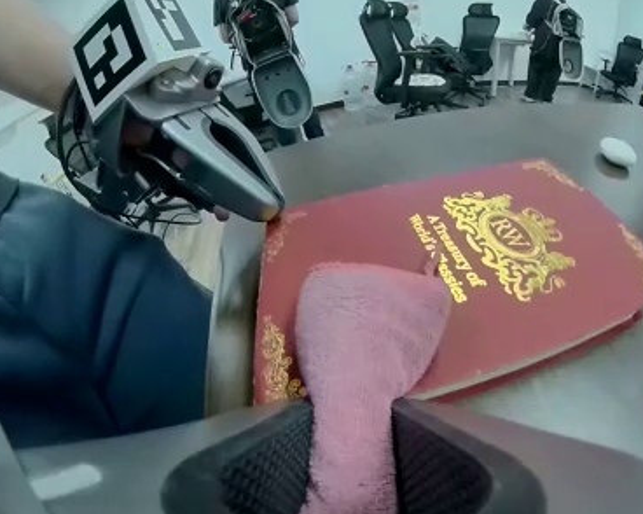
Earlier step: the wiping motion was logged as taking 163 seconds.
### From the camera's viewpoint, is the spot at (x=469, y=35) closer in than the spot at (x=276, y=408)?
no

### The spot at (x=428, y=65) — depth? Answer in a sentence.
The depth is 1885 mm.

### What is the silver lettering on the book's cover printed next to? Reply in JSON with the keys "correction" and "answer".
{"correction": "The lettering is gold, not silver.", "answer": "It is printed next to an ornate crest."}

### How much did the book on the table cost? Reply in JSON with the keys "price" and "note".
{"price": null, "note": "The photo doesn't show what the book cost, so I can't tell."}

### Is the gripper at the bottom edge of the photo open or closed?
Closed on something it's holding.

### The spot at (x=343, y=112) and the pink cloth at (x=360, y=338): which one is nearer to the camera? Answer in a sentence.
The pink cloth at (x=360, y=338) sits closer.

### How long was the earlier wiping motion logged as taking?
It was logged as taking 163 seconds.

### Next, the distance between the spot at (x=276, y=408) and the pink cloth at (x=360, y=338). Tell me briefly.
Roughly 43 mm in a straight line.

